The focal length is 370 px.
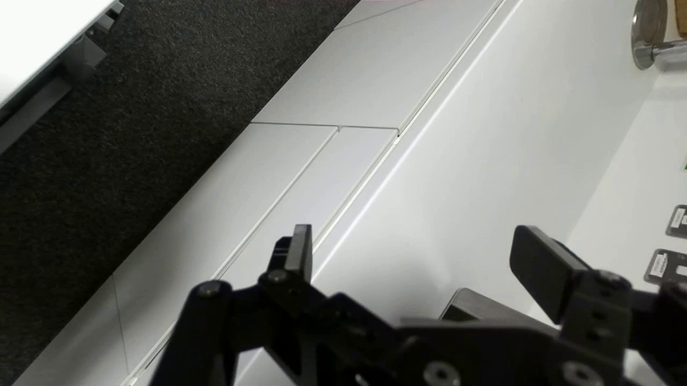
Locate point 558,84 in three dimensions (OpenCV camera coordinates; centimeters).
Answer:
(46.3, -22.7, 77.3)

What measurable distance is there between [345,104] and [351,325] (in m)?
0.774

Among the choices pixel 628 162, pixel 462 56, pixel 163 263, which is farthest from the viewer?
pixel 628 162

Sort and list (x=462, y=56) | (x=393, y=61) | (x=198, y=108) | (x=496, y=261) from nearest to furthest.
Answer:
(x=462, y=56) < (x=496, y=261) < (x=393, y=61) < (x=198, y=108)

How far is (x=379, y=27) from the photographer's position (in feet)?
3.417

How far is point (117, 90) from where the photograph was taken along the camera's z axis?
111.6cm

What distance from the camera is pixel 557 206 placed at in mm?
862

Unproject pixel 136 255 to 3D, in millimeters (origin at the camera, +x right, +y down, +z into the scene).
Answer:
(-572, 179, 1045)

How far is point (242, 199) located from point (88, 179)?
606mm

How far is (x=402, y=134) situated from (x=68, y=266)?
110.7 cm

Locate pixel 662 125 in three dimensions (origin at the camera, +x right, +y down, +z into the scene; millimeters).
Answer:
(862, -179, 979)

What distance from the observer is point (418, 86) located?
0.671 m

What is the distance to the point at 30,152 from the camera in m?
1.024

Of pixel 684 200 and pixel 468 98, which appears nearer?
pixel 468 98

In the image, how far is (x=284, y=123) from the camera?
0.996 meters

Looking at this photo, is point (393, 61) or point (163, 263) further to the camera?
point (163, 263)

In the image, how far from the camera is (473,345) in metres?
0.083

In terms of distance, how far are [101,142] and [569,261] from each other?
1.281 metres

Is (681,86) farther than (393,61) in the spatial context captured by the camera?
Yes

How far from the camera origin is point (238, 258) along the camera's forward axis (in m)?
0.667

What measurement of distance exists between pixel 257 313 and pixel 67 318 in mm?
1362

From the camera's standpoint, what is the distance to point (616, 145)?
99.1cm

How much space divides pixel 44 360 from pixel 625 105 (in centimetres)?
166.8
